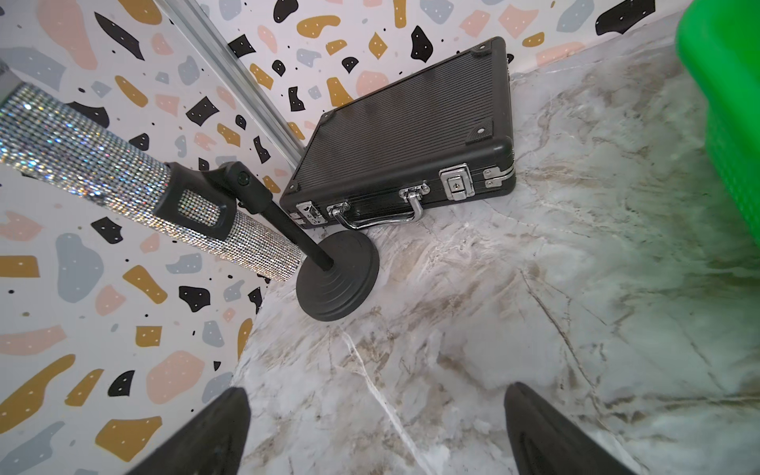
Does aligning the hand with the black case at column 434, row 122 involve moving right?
Yep.

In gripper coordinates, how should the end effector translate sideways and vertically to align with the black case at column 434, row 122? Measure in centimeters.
6.5 centimeters right, 6.8 centimeters up.

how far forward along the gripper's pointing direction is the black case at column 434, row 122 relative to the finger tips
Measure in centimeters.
Roughly 26.0 centimeters.

